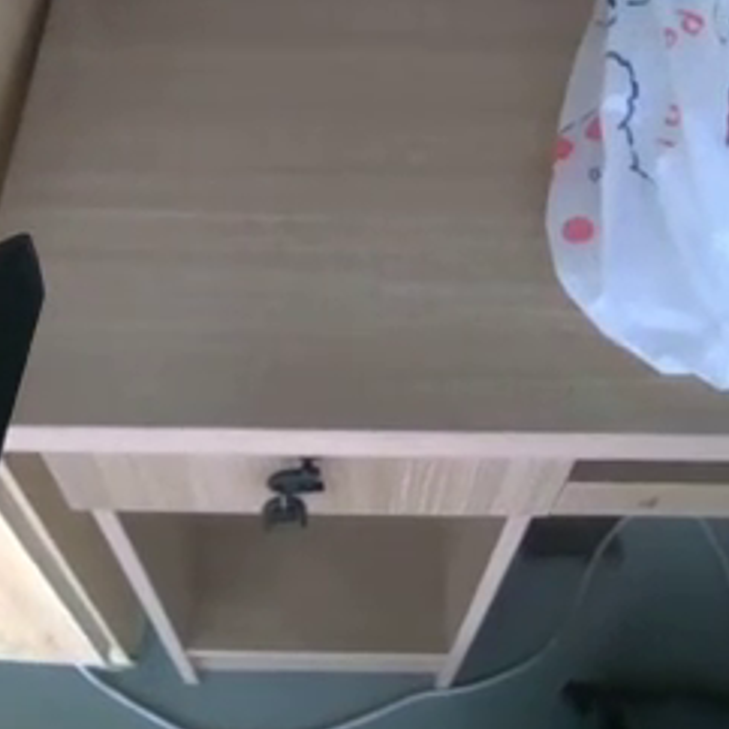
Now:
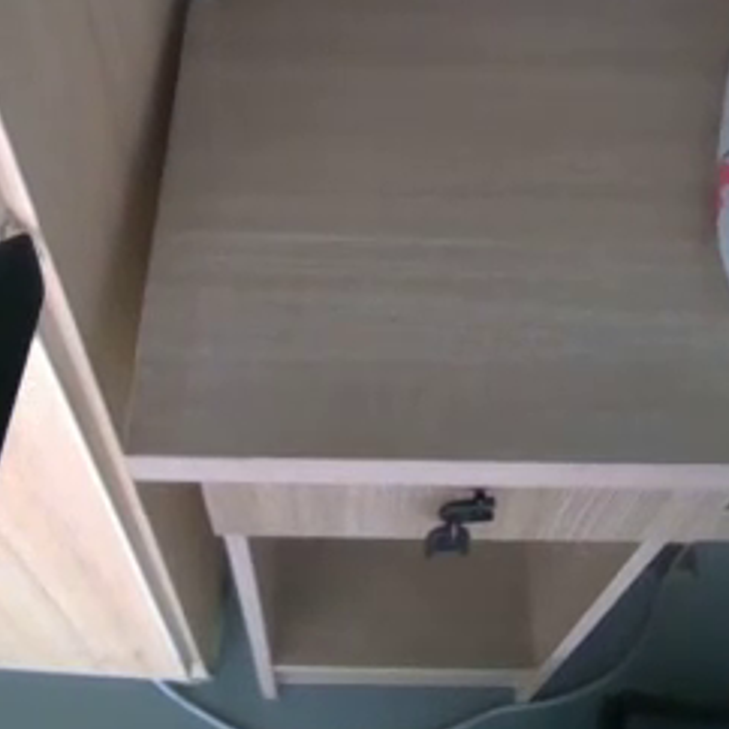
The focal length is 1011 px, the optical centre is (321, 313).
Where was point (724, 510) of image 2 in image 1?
[567, 482]
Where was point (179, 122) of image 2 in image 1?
[32, 102]
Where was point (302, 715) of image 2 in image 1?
[223, 701]
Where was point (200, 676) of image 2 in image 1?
[120, 661]
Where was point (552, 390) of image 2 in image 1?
[373, 359]
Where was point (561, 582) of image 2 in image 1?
[461, 564]
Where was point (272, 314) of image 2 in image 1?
[104, 288]
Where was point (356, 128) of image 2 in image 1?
[207, 107]
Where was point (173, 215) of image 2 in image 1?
[17, 193]
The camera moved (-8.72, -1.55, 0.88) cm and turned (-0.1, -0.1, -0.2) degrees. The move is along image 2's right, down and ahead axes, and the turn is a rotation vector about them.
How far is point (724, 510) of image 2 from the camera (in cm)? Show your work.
Same point in image 1: (567, 482)
Lens distortion: small
With the camera's turn undone = (567, 482) rotated by (0.1, 0.1, 0.2) degrees = (568, 481)
Disparity in x = 568 - 724 = -156 px
Pixels from centre = 568 - 321 = 247 px
Depth = (focal length * move right - pixels from centre * move ahead) / disparity = (1011 * (-8.72) - 247 * 0.88) / (-156) = (-8815.92 - 217.36) / (-156) = -9033.28 / (-156) = 57.9 cm
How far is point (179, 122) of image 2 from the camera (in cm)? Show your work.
Same point in image 1: (32, 102)
Lens distortion: small
With the camera's turn undone = (32, 102) rotated by (0.1, 0.1, 0.2) degrees = (35, 99)
Disparity in x = 35 - 179 = -144 px
Pixels from centre = 35 - 321 = -286 px
Depth = (focal length * move right - pixels from centre * move ahead) / disparity = (1011 * (-8.72) - (-286) * 0.88) / (-144) = (-8815.92 - (-251.68)) / (-144) = -8564.24 / (-144) = 59.5 cm
